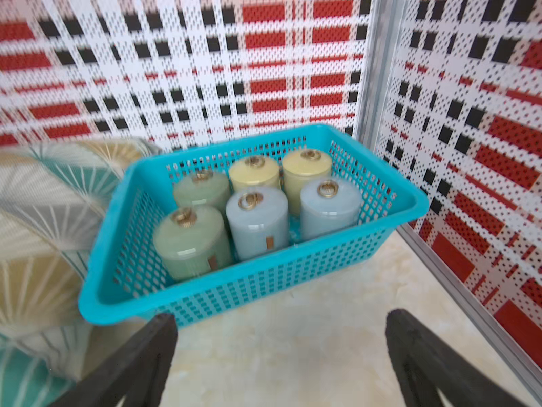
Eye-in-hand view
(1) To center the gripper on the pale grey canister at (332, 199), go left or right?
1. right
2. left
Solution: 1
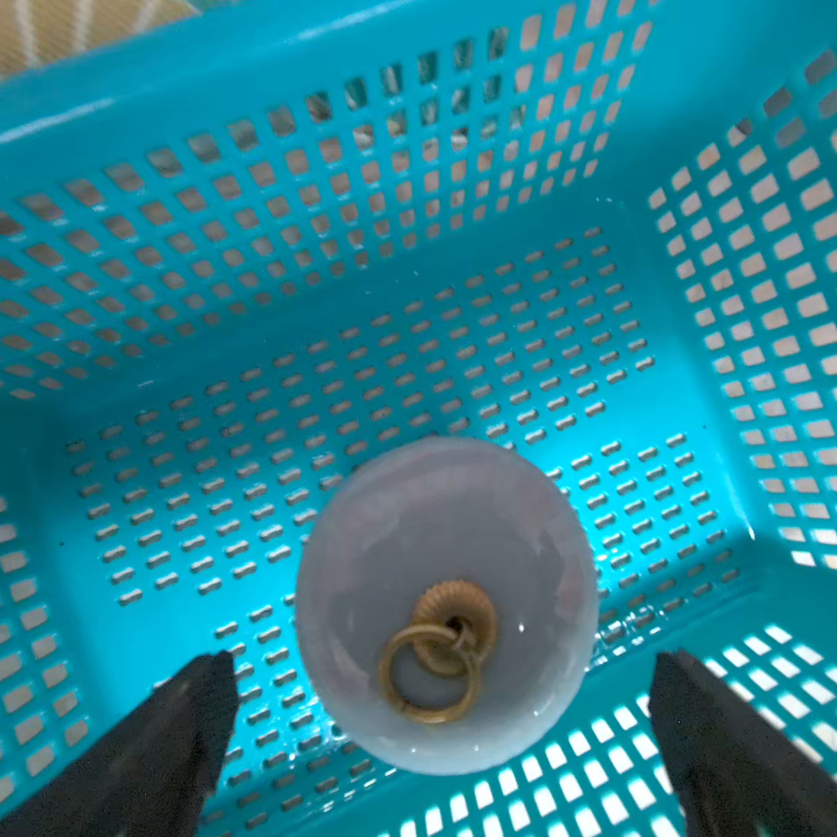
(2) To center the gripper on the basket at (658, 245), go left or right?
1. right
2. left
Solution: 1
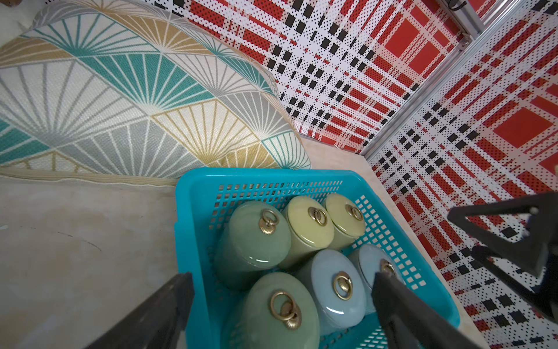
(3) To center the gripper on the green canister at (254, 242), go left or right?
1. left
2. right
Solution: 1
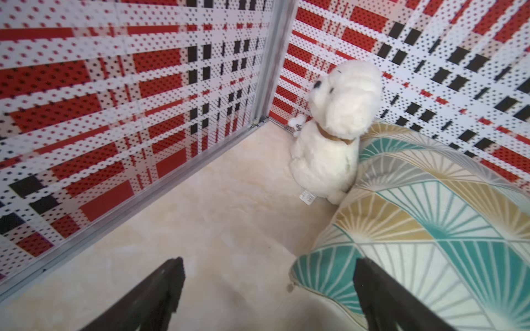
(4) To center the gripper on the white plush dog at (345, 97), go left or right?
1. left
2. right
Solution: 2
